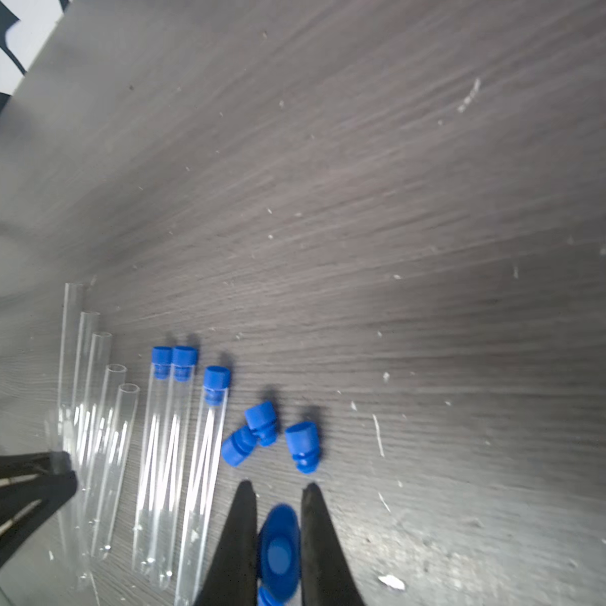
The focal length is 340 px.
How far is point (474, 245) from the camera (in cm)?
13.3
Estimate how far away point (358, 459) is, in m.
0.161
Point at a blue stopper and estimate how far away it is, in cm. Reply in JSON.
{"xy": [300, 434], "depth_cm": 16.5}
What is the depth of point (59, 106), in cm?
44.7
